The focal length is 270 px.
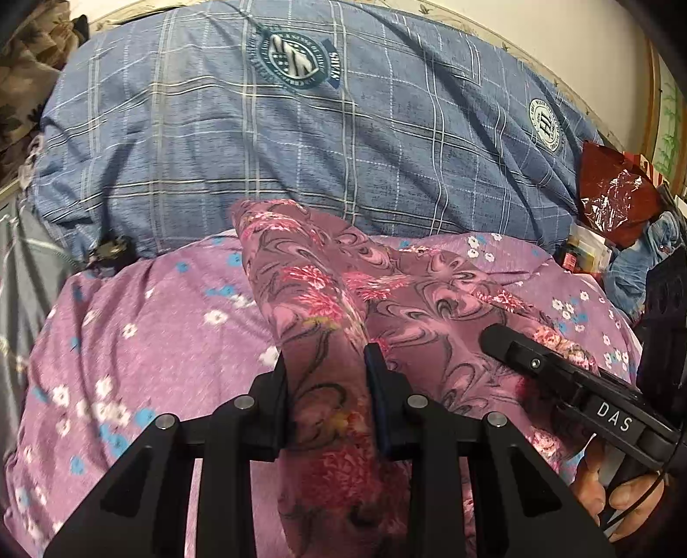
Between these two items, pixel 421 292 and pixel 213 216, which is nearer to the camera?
pixel 421 292

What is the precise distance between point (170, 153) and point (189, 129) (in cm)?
4.2

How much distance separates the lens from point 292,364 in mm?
99

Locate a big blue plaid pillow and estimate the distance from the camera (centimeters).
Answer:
(300, 140), 32.5 centimeters

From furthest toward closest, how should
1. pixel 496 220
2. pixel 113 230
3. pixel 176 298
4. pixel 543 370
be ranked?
1. pixel 496 220
2. pixel 113 230
3. pixel 176 298
4. pixel 543 370

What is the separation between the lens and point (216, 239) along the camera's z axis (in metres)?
0.342

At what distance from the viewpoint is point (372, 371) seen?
0.316ft

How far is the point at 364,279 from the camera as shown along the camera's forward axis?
19.3cm

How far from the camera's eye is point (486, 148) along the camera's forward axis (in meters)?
0.380

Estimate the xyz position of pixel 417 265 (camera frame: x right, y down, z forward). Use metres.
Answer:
(0.061, -0.011, 0.218)

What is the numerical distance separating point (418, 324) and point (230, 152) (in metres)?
0.312

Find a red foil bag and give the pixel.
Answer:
(612, 193)

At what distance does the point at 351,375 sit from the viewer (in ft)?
0.309

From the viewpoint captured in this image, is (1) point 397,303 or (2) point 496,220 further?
(2) point 496,220

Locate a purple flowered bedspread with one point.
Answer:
(160, 345)

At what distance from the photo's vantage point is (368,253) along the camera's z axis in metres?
0.223

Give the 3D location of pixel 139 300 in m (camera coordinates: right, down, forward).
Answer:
(-0.243, 0.025, 0.253)

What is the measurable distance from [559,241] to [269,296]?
27.39 inches

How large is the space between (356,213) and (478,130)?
0.879ft

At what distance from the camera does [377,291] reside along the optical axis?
0.181 meters
